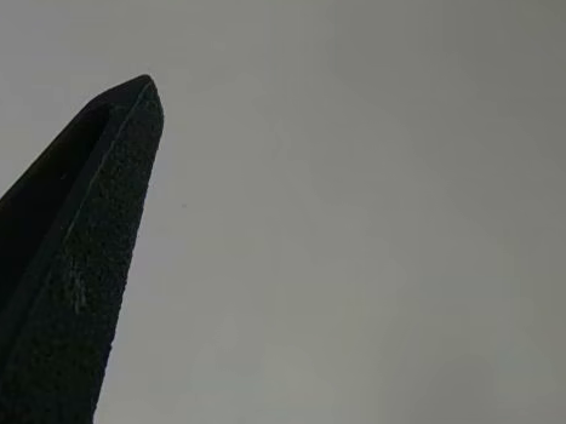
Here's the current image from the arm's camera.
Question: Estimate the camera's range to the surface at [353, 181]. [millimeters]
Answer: Maybe 314 mm.

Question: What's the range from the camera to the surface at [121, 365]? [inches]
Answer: The depth is 11.2 in.

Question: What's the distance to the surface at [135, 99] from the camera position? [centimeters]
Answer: Its depth is about 11.3 cm.

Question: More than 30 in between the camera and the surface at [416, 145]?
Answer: No.

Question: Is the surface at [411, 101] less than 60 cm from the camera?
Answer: Yes.

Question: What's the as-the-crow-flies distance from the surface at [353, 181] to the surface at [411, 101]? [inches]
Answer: Estimated: 1.8 in.

